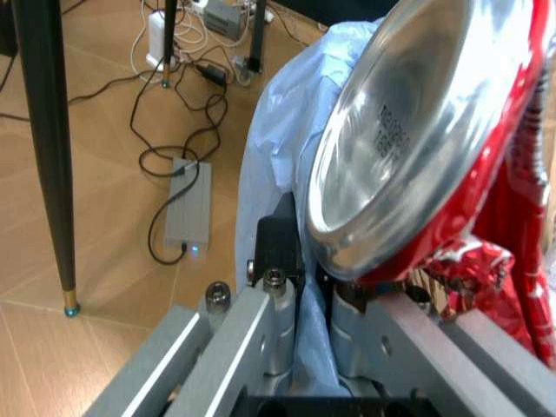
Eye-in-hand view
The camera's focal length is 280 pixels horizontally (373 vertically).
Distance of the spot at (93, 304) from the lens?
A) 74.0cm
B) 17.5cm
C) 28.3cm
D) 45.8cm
A
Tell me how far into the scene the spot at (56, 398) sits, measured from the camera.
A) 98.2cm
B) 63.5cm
B
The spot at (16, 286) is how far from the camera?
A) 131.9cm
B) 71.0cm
B
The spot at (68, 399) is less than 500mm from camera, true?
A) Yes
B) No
B
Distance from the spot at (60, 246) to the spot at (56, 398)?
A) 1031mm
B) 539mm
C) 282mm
C
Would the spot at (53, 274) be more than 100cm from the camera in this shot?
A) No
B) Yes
A
